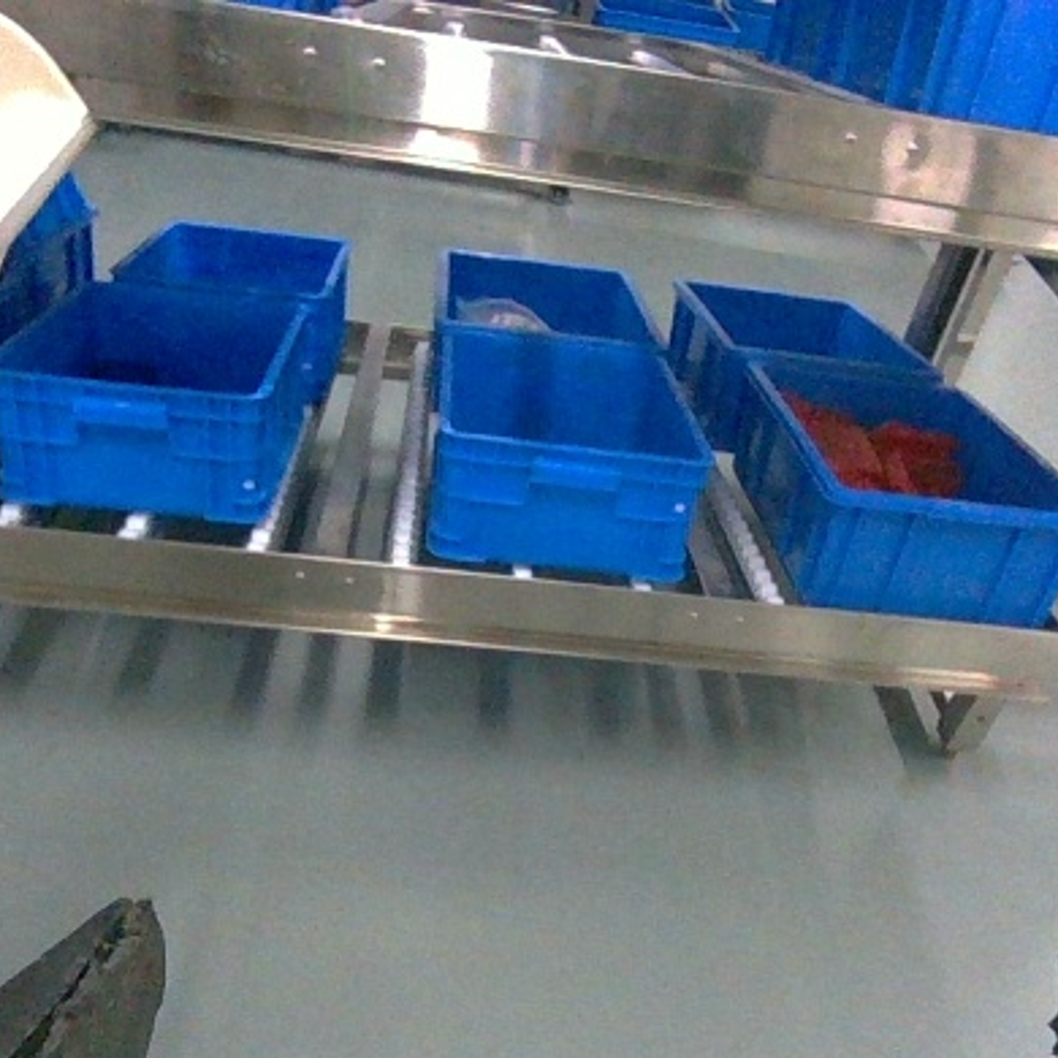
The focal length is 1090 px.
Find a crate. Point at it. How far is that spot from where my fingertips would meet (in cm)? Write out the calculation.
Where the fingertips would meet: pixel (602, 918), depth ~ 10.1 cm
Crate: pixel (511, 486), depth ~ 126.4 cm
Forward = object depth - fingertip depth = 126.4 - 10.1 = 116.3 cm
Right of the fingertips ~ -0.2 cm
Down from the fingertips ~ -23.7 cm
Total distance = sqrt(forward**2 + right**2 + down**2) = sqrt(116.3**2 + (-0.2)**2 + (-23.7)**2) = 118.7 cm
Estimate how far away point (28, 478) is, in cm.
128.8
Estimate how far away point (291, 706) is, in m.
1.582
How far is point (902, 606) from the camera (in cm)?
134.2
